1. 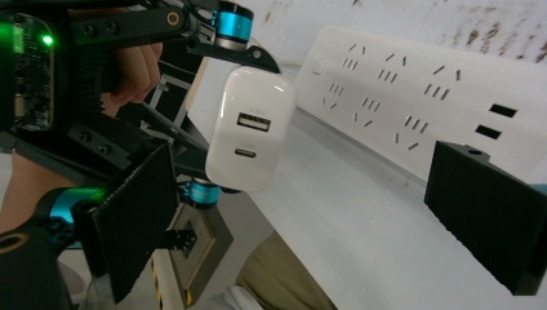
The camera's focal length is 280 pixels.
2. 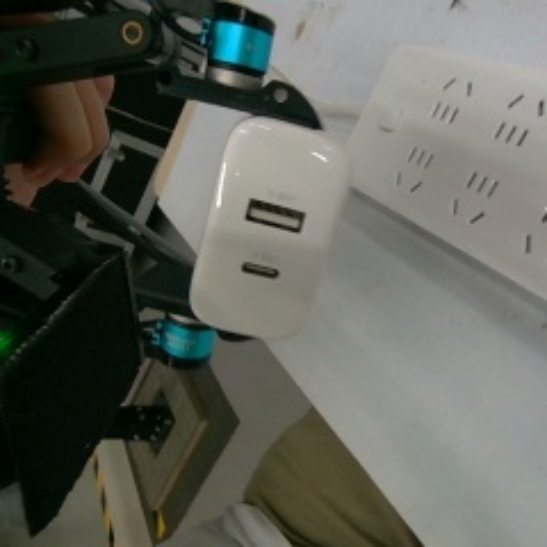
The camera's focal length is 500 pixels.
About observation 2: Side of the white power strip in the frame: right.
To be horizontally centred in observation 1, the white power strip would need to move left.
